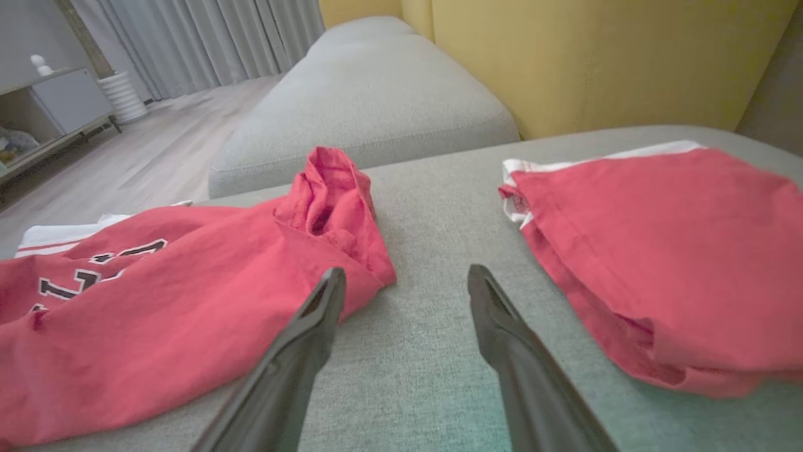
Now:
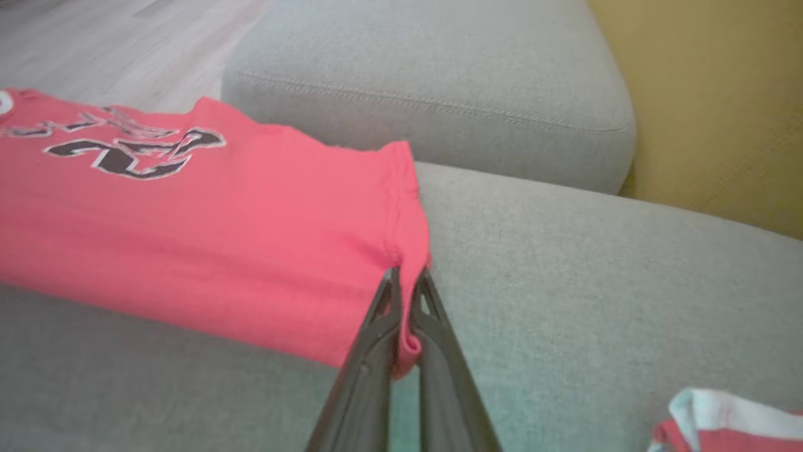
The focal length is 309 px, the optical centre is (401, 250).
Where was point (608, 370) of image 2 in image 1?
[485, 200]
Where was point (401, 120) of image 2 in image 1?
hidden
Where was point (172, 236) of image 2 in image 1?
[204, 213]
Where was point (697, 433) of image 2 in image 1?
[512, 177]
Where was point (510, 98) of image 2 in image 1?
[412, 124]
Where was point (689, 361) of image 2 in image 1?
hidden
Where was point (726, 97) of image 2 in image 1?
[548, 69]
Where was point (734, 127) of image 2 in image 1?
[562, 83]
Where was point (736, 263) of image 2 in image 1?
[575, 142]
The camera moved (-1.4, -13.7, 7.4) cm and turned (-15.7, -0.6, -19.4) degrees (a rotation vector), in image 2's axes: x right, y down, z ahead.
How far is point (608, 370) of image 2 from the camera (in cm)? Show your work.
Match in image 1: (485, 200)
Lens distortion: small
Without the rotation = (485, 200) rotated by (15.7, 0.6, 19.4) degrees = (522, 143)
Parallax in y = 143 - 370 = -227 px
Pixels from centre = 143 - 250 = -107 px
Depth = (focal length * move down - pixels from centre * move ahead) / parallax = (309 * (-13.7) - (-107) * 7.4) / (-227) = (-4233.3 - (-791.8)) / (-227) = -3441.5 / (-227) = 15.2 cm
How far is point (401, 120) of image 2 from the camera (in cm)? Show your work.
Match in image 1: hidden, so can't triangulate
Depth by eye: about 36.3 cm
